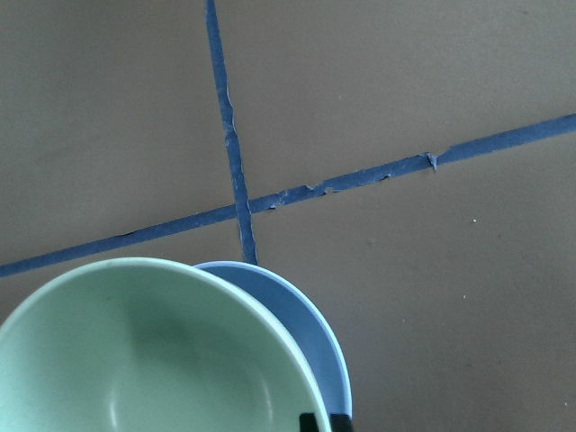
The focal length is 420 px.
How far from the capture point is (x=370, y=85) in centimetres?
27.7

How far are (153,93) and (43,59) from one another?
0.132 m

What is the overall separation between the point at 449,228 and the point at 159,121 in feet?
0.743

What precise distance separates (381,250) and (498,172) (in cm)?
8.2

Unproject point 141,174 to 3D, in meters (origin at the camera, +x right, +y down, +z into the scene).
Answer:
(-0.114, -0.031, 0.322)

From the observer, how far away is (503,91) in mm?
250

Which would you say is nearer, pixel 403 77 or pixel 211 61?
pixel 403 77

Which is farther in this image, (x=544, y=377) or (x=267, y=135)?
(x=267, y=135)

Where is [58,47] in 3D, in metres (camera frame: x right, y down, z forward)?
(-0.208, -0.151, 0.375)

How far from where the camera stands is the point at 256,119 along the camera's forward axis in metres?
0.299

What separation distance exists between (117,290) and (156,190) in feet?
0.470

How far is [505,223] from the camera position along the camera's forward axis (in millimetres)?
238

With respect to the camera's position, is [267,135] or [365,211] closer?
[365,211]

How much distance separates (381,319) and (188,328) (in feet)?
0.383

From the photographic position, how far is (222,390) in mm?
197

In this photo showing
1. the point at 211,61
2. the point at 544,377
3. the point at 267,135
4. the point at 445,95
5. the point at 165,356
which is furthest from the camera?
the point at 211,61

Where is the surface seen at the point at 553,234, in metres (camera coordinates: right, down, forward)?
(0.146, 0.011, 0.229)

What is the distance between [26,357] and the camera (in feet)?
0.584

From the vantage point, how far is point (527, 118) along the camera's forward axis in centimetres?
24.3

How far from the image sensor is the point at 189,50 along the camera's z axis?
0.328 meters

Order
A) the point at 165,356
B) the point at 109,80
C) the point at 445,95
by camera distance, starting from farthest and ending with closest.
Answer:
the point at 109,80
the point at 445,95
the point at 165,356

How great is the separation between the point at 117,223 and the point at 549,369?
0.980 ft

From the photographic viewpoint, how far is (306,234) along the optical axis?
273 mm
